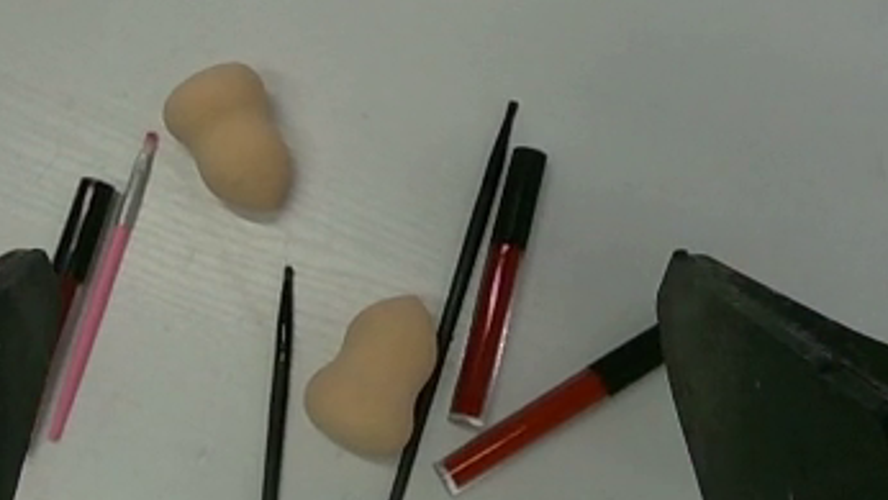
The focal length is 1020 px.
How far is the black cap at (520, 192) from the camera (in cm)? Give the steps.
True size ≈ 3.6 cm
Endpoints: (508, 245), (530, 150)
Apparent size = √((530 − 508)² + (245 − 150)²) = 98 px
Depth = focal length × true size / apparent size = 1020 × 3.6 / 98 = 37.5 cm
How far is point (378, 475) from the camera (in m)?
0.35
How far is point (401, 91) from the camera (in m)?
0.39
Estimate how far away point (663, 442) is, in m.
0.35
